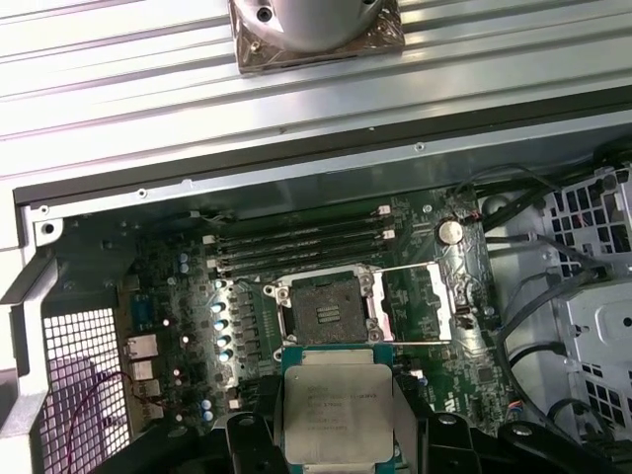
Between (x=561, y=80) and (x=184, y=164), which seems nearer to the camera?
(x=184, y=164)

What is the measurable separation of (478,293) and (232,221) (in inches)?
8.60

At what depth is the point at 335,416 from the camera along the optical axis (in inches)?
6.01

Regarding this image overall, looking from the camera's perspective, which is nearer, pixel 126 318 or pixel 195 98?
pixel 126 318

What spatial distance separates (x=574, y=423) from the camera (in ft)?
1.101

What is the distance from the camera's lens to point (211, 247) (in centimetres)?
32.5

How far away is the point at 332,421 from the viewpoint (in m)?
0.153

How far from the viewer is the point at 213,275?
31.7cm

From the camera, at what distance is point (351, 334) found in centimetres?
32.7

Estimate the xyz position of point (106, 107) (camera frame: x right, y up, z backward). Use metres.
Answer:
(-0.199, 0.129, -0.373)

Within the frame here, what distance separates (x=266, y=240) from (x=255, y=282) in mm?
37

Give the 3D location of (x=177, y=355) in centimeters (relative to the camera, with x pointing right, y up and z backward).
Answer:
(-11.6, -9.7, -33.1)

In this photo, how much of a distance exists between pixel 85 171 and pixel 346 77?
0.864 ft

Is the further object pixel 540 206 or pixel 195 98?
pixel 195 98

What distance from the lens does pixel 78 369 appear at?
0.816 ft

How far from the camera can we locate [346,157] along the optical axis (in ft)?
0.629

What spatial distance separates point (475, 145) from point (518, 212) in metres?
0.183

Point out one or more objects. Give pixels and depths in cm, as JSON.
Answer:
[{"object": "cpu cover", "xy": [415, 301], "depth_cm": 33.2}]
